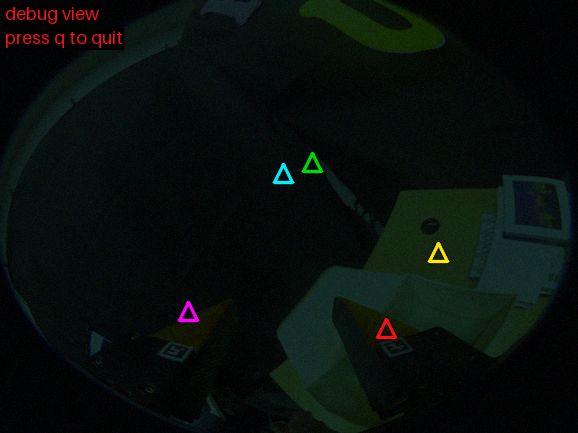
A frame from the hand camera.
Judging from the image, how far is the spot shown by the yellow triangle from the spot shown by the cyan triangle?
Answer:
Straight line: 0.658 meters.
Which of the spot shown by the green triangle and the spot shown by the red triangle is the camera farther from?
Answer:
Farther: the spot shown by the green triangle
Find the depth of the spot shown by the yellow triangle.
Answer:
I'd say 0.376 meters.
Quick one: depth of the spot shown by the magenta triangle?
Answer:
It's 0.643 meters away.
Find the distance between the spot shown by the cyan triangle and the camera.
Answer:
Depth: 0.810 meters.
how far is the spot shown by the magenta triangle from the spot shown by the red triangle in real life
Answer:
It comes to 0.818 meters.
